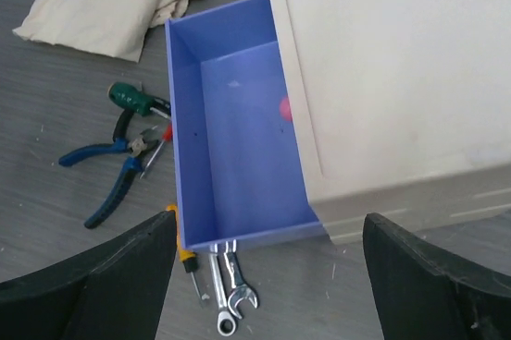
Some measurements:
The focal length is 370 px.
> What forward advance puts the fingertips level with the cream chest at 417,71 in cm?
8.5
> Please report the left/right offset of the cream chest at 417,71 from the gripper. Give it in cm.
right 7.9
